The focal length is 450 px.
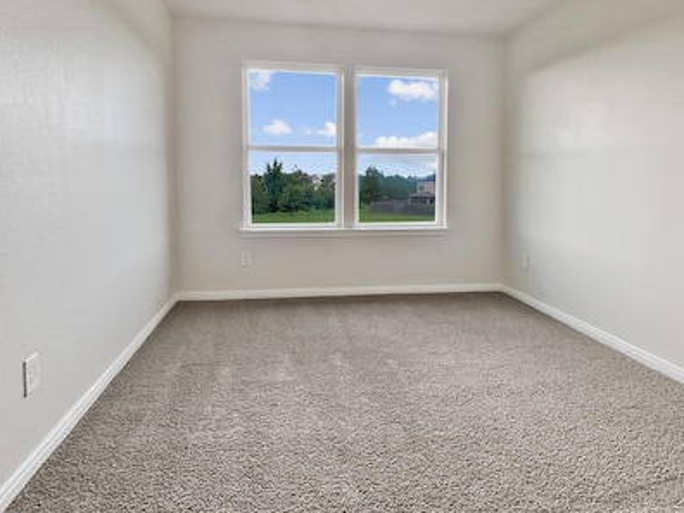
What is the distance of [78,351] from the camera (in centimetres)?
204

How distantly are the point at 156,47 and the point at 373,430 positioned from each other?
2905 mm

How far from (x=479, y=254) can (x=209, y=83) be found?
113 inches

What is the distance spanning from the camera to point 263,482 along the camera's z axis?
1624mm

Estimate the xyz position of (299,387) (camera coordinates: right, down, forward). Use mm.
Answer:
(-208, 647, 2350)

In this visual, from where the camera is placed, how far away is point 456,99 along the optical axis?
13.3ft

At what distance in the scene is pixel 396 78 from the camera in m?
4.03

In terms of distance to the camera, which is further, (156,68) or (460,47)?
(460,47)

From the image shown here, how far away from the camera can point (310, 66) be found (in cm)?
385

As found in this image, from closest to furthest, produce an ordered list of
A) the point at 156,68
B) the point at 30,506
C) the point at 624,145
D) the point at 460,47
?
the point at 30,506
the point at 624,145
the point at 156,68
the point at 460,47

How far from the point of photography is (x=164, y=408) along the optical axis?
214 cm

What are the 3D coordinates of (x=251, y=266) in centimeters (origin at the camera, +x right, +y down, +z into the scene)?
(-79, 7, 404)

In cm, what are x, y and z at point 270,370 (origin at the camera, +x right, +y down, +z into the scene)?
(-39, 61, 256)

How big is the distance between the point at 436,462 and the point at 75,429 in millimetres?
1466

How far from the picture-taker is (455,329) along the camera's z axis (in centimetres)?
326

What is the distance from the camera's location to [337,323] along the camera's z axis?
3372 mm

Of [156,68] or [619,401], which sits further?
[156,68]

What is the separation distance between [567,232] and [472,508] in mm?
2421

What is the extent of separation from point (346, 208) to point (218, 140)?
1257mm

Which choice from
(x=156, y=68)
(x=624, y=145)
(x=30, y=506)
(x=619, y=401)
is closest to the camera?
(x=30, y=506)

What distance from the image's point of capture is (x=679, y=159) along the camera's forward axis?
2296 millimetres

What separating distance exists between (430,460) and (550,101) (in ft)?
9.46

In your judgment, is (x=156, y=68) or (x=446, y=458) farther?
(x=156, y=68)
